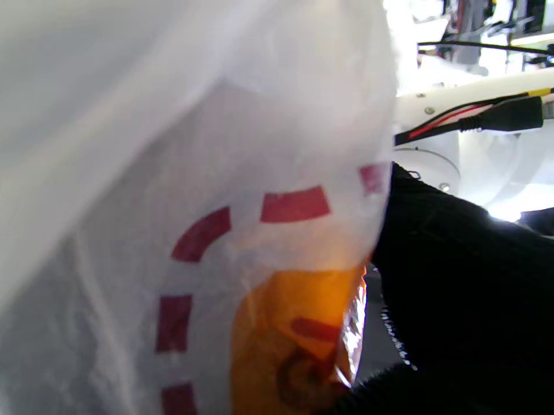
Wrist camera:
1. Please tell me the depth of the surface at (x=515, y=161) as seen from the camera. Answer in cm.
roughly 24.2 cm
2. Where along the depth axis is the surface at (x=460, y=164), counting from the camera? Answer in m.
roughly 0.249 m
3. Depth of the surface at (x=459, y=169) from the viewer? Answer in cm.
roughly 24.8 cm
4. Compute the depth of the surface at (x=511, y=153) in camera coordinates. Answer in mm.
roughly 241 mm
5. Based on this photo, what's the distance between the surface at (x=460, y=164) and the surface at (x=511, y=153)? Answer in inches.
roughly 1.2 in
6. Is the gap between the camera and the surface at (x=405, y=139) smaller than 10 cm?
no
